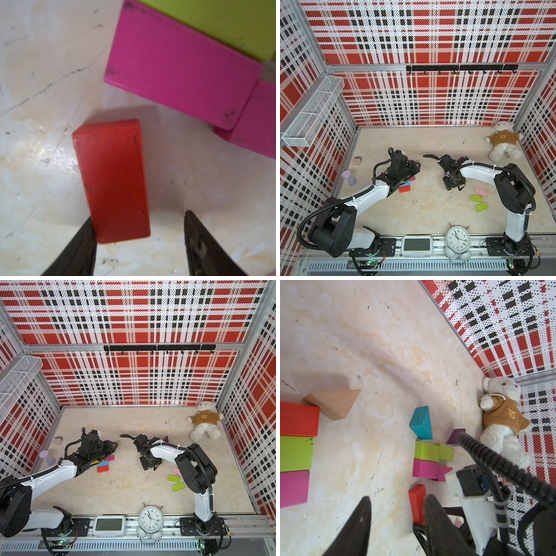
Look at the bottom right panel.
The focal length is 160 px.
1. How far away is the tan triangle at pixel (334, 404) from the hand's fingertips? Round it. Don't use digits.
eleven centimetres
